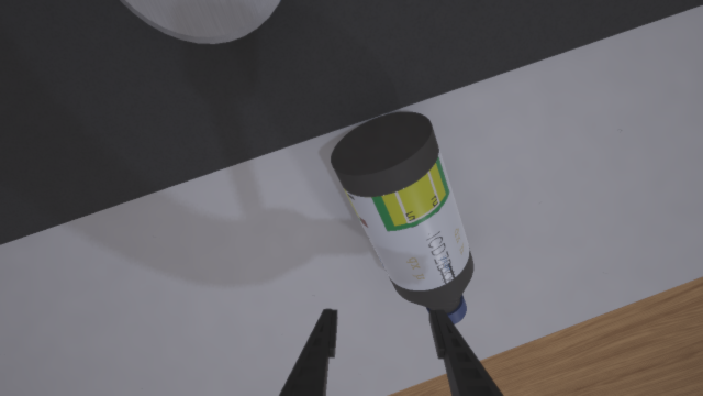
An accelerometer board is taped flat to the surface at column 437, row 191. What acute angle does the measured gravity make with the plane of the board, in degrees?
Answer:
42 deg
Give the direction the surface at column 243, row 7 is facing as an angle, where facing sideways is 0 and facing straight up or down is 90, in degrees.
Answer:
90 deg
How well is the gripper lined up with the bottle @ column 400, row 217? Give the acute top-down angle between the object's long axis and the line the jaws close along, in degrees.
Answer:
69 deg
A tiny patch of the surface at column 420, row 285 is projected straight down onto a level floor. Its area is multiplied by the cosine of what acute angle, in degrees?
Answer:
14 deg
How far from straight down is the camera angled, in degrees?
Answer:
37 deg
